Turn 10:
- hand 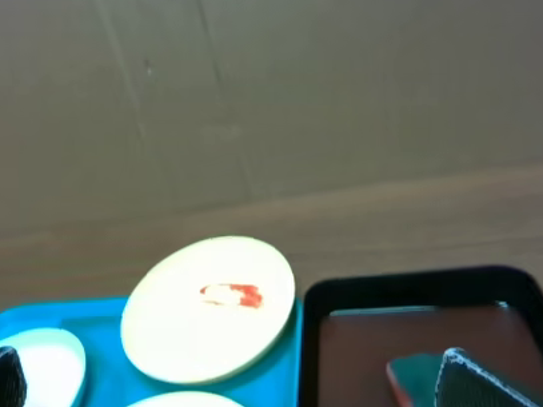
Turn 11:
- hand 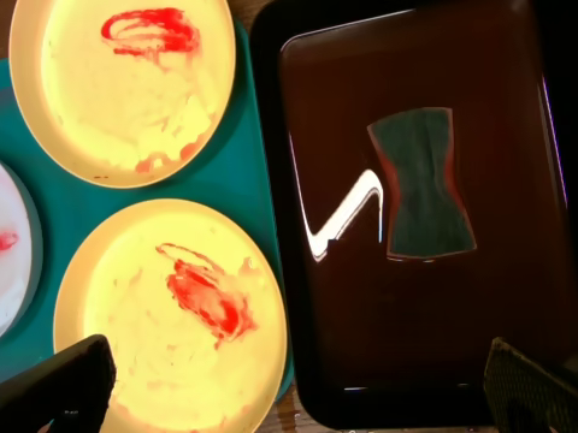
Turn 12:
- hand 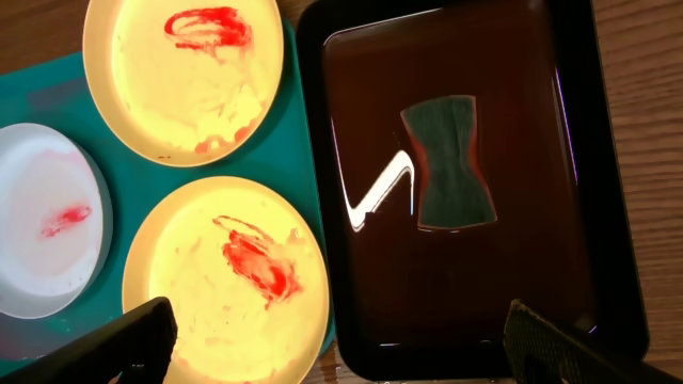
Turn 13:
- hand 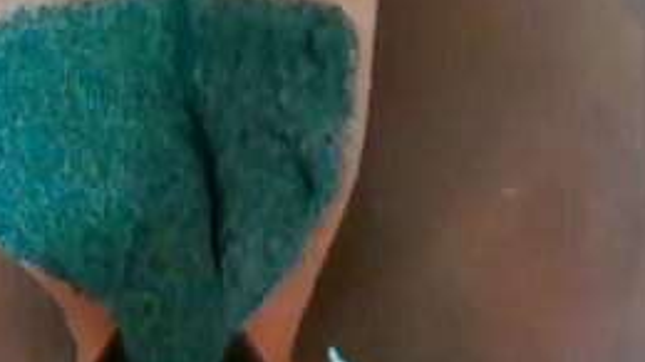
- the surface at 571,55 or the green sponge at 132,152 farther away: the surface at 571,55
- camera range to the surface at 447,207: 4.9 inches
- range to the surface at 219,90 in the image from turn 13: 3.3 inches
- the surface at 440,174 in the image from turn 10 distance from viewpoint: 24.8 inches
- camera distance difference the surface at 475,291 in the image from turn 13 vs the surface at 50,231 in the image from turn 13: 1.8 inches
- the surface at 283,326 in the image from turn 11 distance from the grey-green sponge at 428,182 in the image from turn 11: 5.3 inches
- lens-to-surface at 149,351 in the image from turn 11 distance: 11.8 inches
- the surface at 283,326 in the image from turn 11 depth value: 10.1 inches
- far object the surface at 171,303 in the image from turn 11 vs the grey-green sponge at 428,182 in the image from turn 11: the surface at 171,303 in the image from turn 11
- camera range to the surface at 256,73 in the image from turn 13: 3.3 inches
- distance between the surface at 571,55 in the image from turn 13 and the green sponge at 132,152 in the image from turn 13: 2.7 inches
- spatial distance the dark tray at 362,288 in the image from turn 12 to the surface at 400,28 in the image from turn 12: 8.1 inches
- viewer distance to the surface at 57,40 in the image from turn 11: 12.2 inches
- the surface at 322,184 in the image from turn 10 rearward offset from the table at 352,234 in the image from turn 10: 4.4 inches
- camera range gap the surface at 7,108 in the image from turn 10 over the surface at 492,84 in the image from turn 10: 3.7 inches
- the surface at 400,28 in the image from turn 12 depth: 10.5 inches
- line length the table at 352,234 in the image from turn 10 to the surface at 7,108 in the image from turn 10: 22.5 inches
